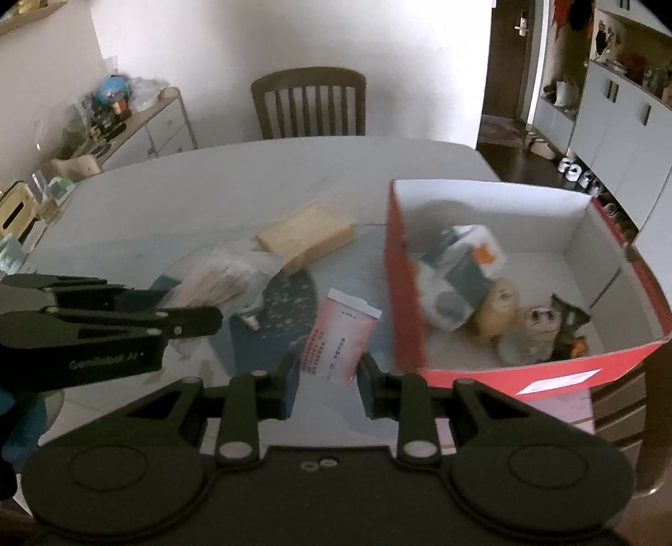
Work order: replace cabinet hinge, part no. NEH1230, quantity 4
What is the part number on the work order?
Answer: NEH1230
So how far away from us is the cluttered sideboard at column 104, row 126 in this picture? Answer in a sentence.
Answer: From the lens, the cluttered sideboard at column 104, row 126 is about 75.6 centimeters away.
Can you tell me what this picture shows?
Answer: A black gripper holds a small packet over a table with an open box of assorted items, in a room with cabinets and a chair.
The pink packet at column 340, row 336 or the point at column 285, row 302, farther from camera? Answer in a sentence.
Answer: Ranking the pink packet at column 340, row 336 and the point at column 285, row 302 by depth, the farther comes out as the point at column 285, row 302.
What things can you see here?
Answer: A table, an open box, a packet, chairs, cabinets, shoes and a gripper
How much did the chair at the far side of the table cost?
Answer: Can't tell from the photo
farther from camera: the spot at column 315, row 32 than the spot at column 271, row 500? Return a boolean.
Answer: true
